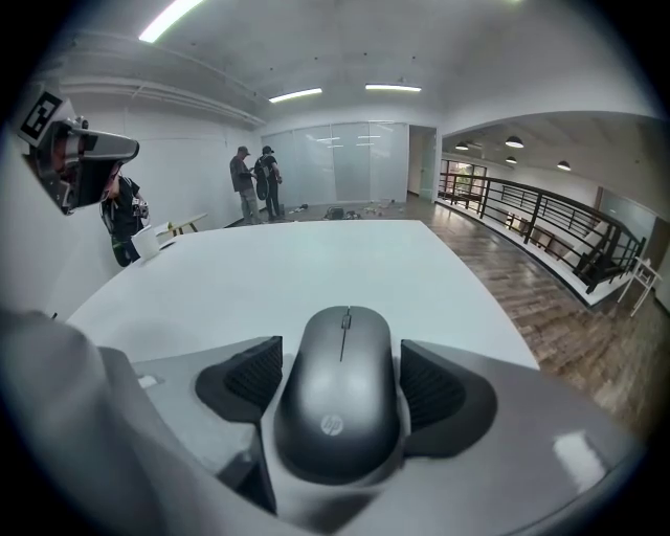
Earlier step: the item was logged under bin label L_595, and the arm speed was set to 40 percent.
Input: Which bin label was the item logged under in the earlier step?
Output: The item was logged under bin label L_595.
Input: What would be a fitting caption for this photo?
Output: Gripper at a computer mouse on a white table
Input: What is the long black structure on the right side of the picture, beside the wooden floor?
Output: It is a metal railing.
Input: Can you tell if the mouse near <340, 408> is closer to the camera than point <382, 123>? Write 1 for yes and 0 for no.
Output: 1
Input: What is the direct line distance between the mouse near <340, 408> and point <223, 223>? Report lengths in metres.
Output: Straight line: 4.15 m.
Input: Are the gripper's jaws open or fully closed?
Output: Open, around an object
